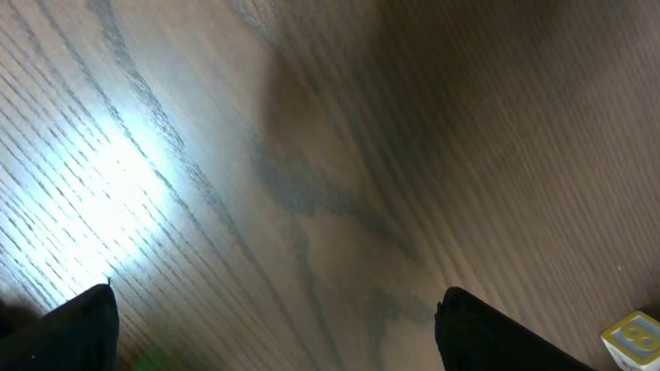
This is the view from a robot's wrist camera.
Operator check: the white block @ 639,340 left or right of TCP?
right
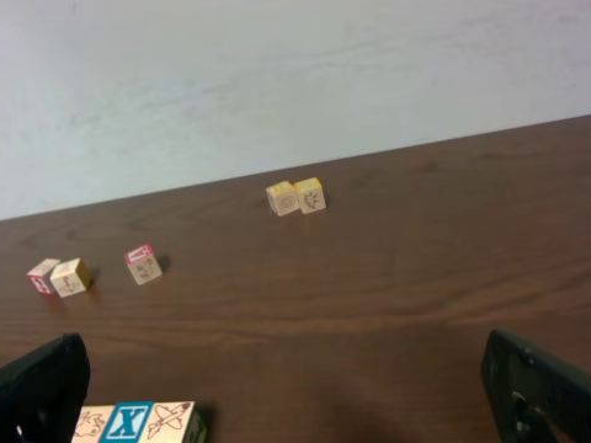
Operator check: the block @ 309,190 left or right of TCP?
right
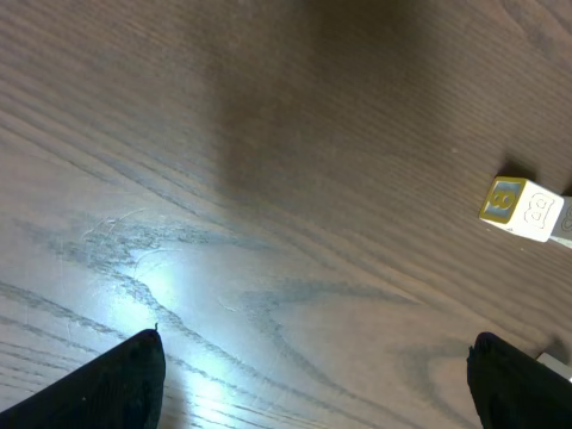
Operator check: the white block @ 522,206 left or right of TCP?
right
